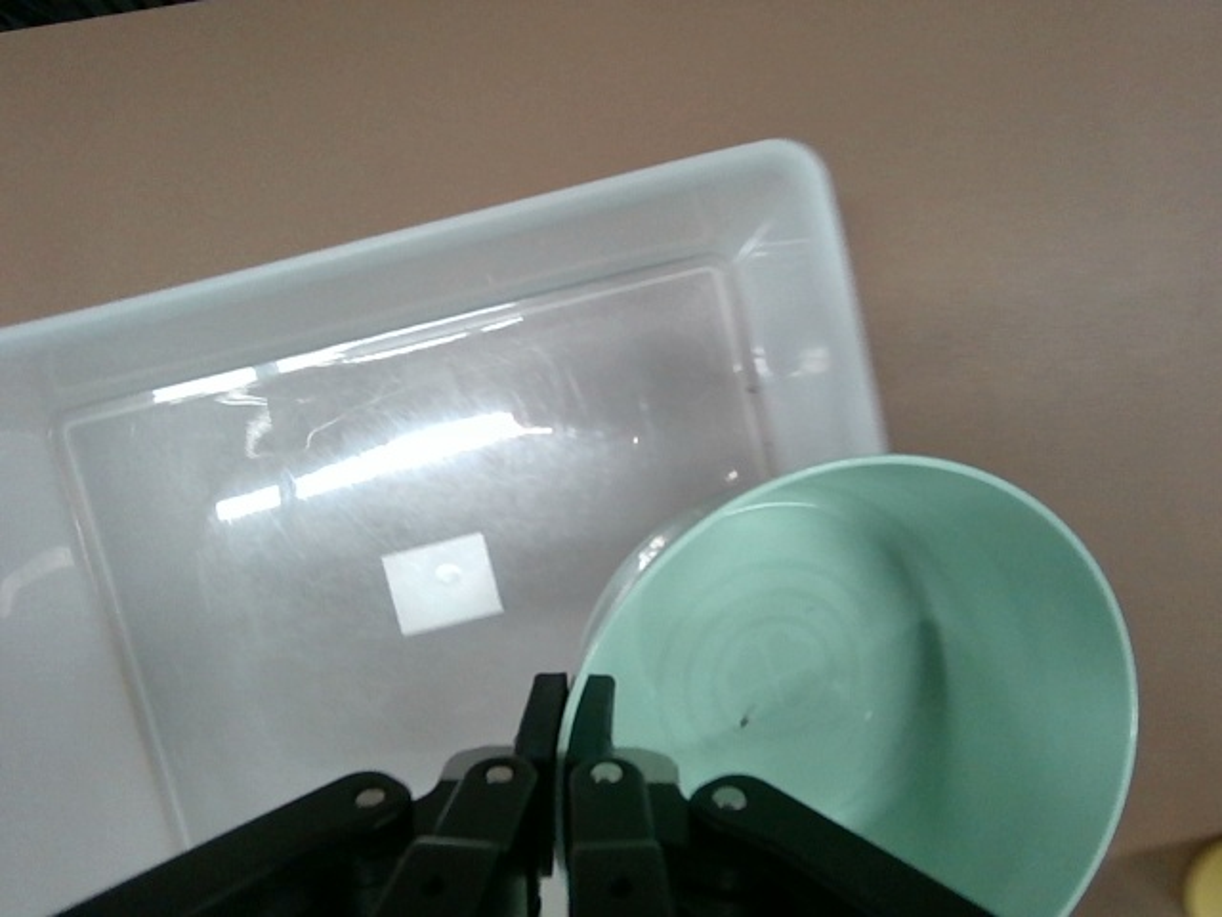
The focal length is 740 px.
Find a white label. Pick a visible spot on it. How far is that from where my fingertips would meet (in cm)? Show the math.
Where the fingertips would meet: pixel (570, 746), depth: about 16.4 cm
White label: pixel (442, 587), depth: about 32.2 cm
Forward = object depth - fingertip depth = 32.2 - 16.4 = 15.8 cm
Right of the fingertips: about -6.6 cm
Down from the fingertips: about -1.0 cm
Total distance = sqrt(forward^2 + right^2 + down^2) = sqrt(15.8^2 + (-6.6)^2 + (-1.0)^2) = 17.2 cm
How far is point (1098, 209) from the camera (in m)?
0.320
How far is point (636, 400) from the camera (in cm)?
31.9
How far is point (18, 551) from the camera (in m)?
0.309
